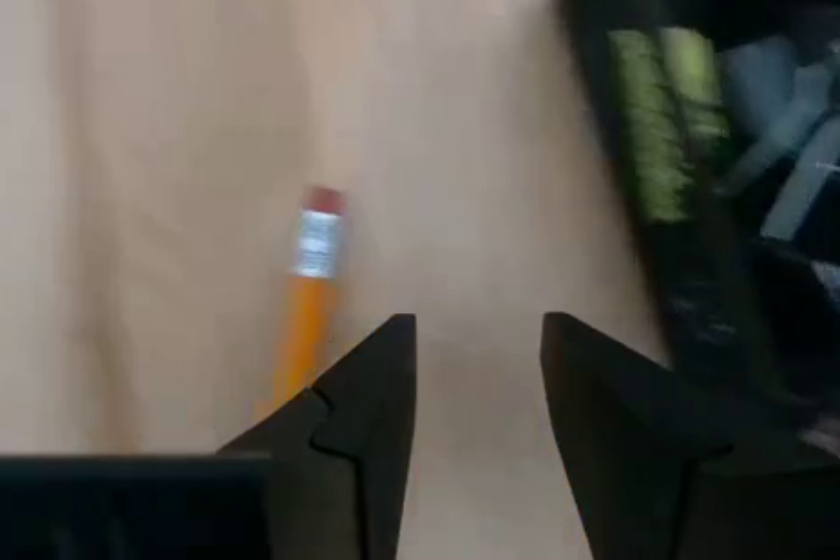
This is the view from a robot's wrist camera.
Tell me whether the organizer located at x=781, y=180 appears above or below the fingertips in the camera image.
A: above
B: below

A

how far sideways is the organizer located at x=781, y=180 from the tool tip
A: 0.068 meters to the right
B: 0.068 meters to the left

A

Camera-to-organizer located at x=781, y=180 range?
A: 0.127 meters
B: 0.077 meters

A

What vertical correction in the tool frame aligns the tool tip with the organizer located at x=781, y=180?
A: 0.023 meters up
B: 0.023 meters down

A

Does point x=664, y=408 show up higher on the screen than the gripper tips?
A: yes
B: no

B

